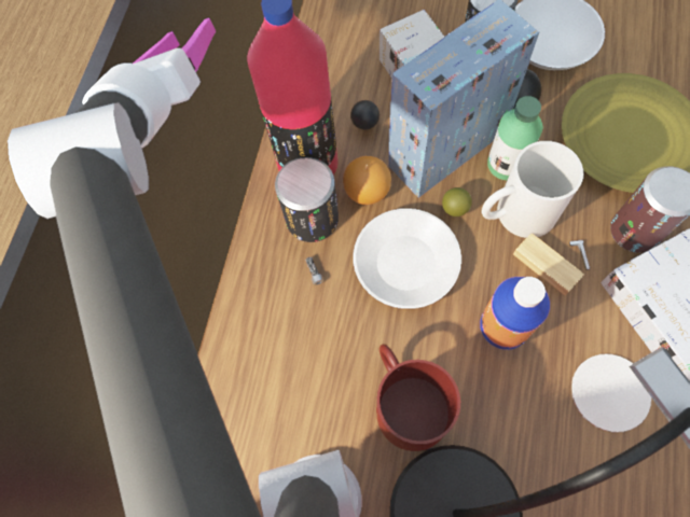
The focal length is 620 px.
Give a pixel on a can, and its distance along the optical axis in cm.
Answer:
[307,199], 76.3 cm

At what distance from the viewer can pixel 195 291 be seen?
123.3cm

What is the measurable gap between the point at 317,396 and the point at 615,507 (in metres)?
0.370

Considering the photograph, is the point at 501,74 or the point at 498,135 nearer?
the point at 501,74

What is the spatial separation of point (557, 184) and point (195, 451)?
67.2cm

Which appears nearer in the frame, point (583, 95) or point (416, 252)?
point (416, 252)

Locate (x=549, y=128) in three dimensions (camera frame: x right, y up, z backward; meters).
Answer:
(0.298, 0.190, -0.911)

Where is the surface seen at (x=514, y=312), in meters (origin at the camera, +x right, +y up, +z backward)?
(0.188, -0.060, -0.693)

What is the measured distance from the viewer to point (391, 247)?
0.849 m

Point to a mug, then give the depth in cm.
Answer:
[415,402], 77.2 cm

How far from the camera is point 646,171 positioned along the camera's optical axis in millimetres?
873

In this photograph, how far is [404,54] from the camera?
88.9cm

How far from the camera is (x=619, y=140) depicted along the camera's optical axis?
0.894m

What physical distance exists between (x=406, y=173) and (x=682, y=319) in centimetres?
38.8

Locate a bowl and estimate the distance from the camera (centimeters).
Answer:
[563, 31], 96.8 centimeters

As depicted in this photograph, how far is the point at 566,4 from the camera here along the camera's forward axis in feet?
3.135

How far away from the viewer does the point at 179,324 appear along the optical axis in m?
0.366

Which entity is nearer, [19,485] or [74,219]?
[74,219]

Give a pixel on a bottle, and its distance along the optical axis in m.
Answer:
(514, 136), 0.790 m

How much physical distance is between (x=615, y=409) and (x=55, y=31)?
7.158 feet

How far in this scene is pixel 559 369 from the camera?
0.783m
